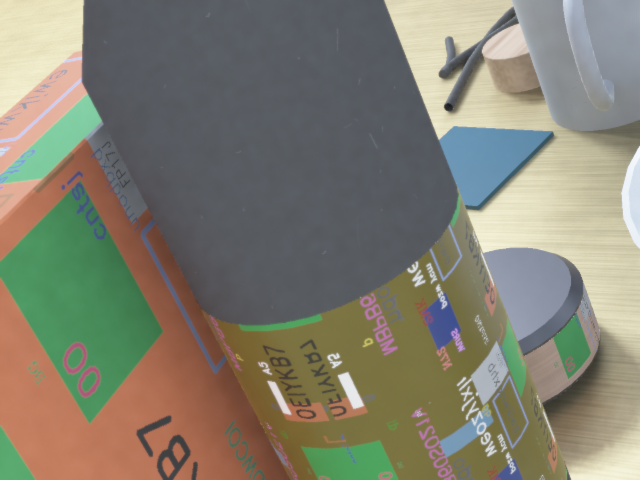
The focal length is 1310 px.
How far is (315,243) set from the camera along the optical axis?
359 mm

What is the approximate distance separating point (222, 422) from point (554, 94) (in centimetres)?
37.0

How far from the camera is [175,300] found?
1.365 ft

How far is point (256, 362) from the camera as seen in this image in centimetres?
38.9

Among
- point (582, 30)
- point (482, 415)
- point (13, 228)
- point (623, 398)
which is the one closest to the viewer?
point (13, 228)

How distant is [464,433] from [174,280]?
10.3 centimetres

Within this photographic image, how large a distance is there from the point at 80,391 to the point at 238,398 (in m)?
0.07

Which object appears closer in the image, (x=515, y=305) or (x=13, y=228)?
(x=13, y=228)

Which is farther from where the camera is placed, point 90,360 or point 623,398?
point 623,398

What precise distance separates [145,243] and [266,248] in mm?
60

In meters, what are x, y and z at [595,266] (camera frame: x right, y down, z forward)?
(0.130, 0.012, 0.618)

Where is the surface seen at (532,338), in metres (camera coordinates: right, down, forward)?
(0.086, 0.040, 0.531)

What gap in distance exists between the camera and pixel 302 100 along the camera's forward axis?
34.2 centimetres

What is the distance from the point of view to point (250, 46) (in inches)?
13.12

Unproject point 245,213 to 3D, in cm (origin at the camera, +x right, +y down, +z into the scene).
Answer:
(-2.0, -0.7, 35.5)

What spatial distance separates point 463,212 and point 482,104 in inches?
16.69

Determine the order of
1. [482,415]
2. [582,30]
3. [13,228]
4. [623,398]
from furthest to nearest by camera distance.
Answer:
[582,30], [623,398], [482,415], [13,228]

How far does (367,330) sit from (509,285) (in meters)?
0.20

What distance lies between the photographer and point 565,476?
0.45 metres

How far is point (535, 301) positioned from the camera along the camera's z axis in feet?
1.80

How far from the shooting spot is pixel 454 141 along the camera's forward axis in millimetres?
776

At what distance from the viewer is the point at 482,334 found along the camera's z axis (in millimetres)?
397
